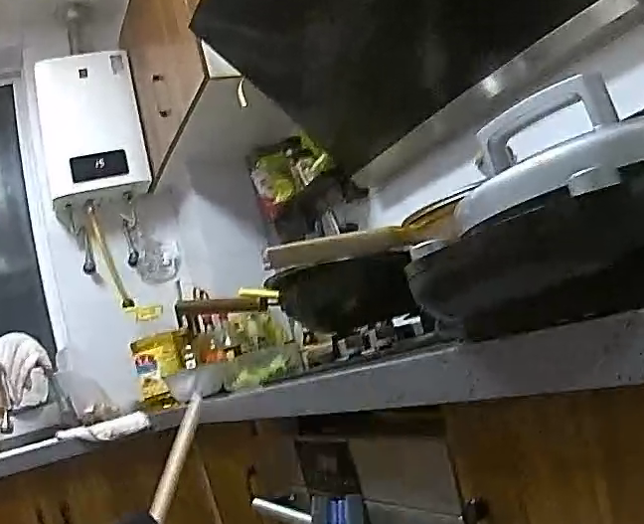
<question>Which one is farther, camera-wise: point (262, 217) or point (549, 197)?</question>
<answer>point (262, 217)</answer>
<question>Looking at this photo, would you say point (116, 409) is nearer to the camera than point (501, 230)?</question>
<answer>no</answer>
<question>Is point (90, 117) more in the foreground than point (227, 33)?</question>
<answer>no</answer>
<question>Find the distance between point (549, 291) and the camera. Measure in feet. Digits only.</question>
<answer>1.2</answer>
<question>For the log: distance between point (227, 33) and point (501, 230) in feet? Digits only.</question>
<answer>3.8</answer>
